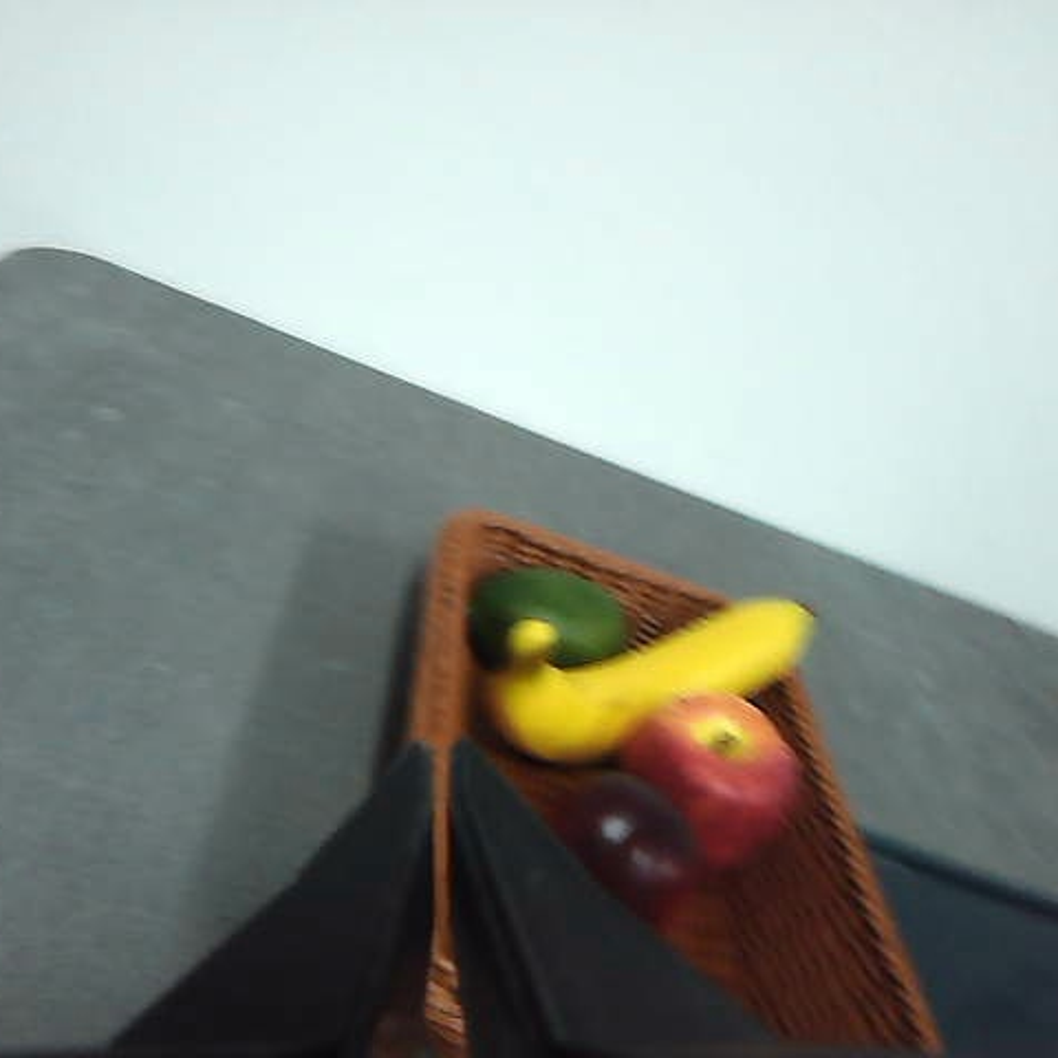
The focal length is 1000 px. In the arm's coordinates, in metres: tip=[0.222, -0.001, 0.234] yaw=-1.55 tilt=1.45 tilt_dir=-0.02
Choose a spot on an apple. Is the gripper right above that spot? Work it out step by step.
Apple: at (717, 768)
Going straight down, the gripper lands: below the image
Offset right in the image ≈ 0.166 m
Offset up in the image ≈ 0.215 m
Image right, in the arm's axes = (cos(yaw), sin(yaw)) = (cos(-1.55), sin(-1.55)) = (0.021, -1.000)
Image up, in the arm's axes = (-sin(yaw), cos(yaw)) = (1.000, 0.021)
Move = offset right × image right + offset up × image up = 0.166 × (0.021, -1.000) + 0.215 × (1.000, 0.021) = (0.218, -0.161) m
Goal = tip + move = (0.222, -0.001) + (0.218, -0.161) = (0.440, -0.162) m
Length of the move = √(0.218² + (-0.161)²) = 0.271 m
Lined up (within 0.02 m)? 0.271 ≥ 0.02, so no
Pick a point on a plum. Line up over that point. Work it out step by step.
Plum: at (620, 840)
Going straight down, the gripper lands: below the image
Offset right in the image ≈ 0.119 m
Offset up in the image ≈ 0.166 m
Image right, in the arm's axes = (cos(yaw), sin(yaw)) = (cos(-1.55), sin(-1.55)) = (0.021, -1.000)
Image up, in the arm's axes = (-sin(yaw), cos(yaw)) = (1.000, 0.021)
Move = offset right × image right + offset up × image up = 0.119 × (0.021, -1.000) + 0.166 × (1.000, 0.021) = (0.168, -0.116) m
Goal = tip + move = (0.222, -0.001) + (0.168, -0.116) = (0.390, -0.117) m
Length of the move = √(0.168² + (-0.116)²) = 0.204 m
Lined up to begin with (within 0.02 m)? 0.204 ≥ 0.02, so no
